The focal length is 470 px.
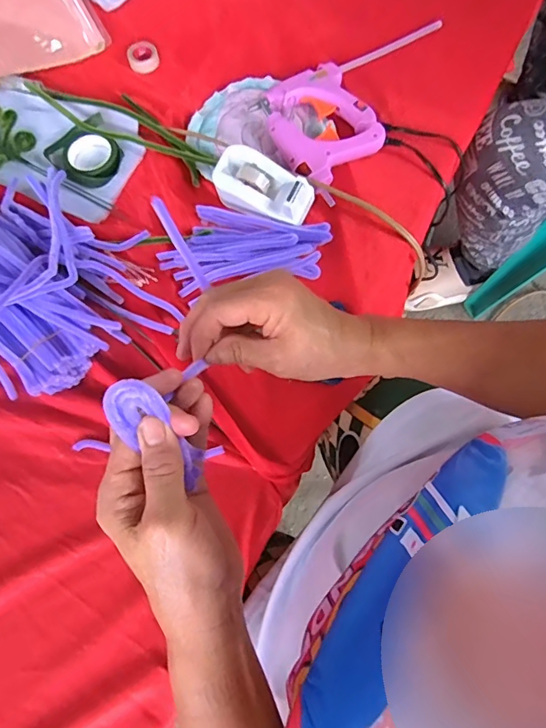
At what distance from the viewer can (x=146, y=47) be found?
59.1cm

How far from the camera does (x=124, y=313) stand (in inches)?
18.79

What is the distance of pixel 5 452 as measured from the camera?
44.3cm

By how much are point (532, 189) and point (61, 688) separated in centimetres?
72.2

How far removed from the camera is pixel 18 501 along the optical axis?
43.2 centimetres

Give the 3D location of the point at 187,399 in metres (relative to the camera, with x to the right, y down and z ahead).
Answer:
(-0.051, 0.021, 0.281)

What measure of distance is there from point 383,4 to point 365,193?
306mm

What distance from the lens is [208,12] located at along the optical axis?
24.62 inches

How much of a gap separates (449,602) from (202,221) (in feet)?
1.449

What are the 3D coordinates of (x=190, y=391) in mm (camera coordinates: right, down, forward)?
(-49, 16, 281)

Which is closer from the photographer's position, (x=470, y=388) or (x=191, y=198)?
(x=470, y=388)

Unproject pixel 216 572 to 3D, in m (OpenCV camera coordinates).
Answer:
(-0.029, 0.107, 0.244)

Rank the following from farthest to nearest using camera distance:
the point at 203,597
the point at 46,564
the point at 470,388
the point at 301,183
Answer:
1. the point at 301,183
2. the point at 46,564
3. the point at 470,388
4. the point at 203,597

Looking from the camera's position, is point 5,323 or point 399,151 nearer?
point 5,323

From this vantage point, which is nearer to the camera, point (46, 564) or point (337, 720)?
point (337, 720)

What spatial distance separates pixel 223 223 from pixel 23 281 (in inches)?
8.15

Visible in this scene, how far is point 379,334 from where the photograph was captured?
0.317 meters

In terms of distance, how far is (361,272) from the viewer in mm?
480

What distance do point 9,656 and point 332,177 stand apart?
55.0 cm

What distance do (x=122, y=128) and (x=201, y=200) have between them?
12.3 centimetres

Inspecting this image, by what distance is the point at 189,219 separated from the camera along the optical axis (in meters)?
0.520

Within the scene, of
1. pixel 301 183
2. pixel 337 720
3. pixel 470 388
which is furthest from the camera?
pixel 301 183

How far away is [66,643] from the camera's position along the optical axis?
1.294 ft
